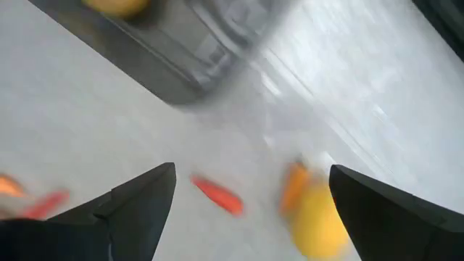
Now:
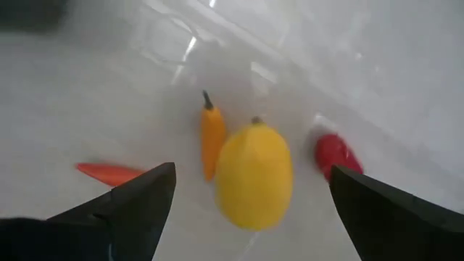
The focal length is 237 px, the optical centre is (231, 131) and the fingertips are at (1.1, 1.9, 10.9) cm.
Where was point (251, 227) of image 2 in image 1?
[315, 258]
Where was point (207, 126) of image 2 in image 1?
[295, 177]
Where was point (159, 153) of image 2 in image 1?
[252, 187]
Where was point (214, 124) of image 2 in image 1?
[301, 177]
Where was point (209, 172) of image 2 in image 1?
[283, 208]
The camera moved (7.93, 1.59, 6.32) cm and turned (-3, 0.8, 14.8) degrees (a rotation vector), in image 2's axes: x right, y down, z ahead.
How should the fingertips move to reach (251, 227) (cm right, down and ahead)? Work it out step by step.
In image 1: (315, 258)
Lens distortion: small
Corrected for the turn = (315, 258) rotated by (3, -0.8, -14.8) degrees = (337, 218)
Parallax in x = 337 - 251 = 86 px
Pixels from centre = 337 - 231 = 106 px
Depth = (focal length * move right - pixels from centre * move ahead) / parallax = (237 * 7.93 - 106 * 6.32) / 86 = (1879.41 - 669.92) / 86 = 1209.49 / 86 = 14.1 cm
Right of the camera = (x - centre x) * depth / focal length = (251 - 231) * 14.1 / 237 = 1.2 cm
Down from the camera = (y - centre y) * depth / focal length = (227 - 131) * 14.1 / 237 = 5.7 cm
Offset = (right, down, depth) - fingertips = (1.2, 5.7, 14.1) - (1.1, 1.9, 10.9) = (0.1, 3.8, 3.2) cm
Between the fingers? no
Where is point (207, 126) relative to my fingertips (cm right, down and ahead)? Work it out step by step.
In image 1: (295, 177)
Lens distortion: small
Corrected for the turn = (295, 177) rotated by (3, -0.8, -14.8) degrees = (299, 147)
Parallax in x = 299 - 207 = 92 px
Pixels from centre = 299 - 231 = 68 px
Depth = (focal length * move right - pixels from centre * move ahead) / parallax = (237 * 7.93 - 68 * 6.32) / 92 = (1879.41 - 429.76) / 92 = 1449.65 / 92 = 15.8 cm
Right of the camera = (x - centre x) * depth / focal length = (207 - 231) * 15.8 / 237 = -1.6 cm
Down from the camera = (y - centre y) * depth / focal length = (126 - 131) * 15.8 / 237 = -0.3 cm
Offset = (right, down, depth) - fingertips = (-1.6, -0.3, 15.8) - (1.1, 1.9, 10.9) = (-2.7, -2.2, 4.9) cm
Between the fingers? no
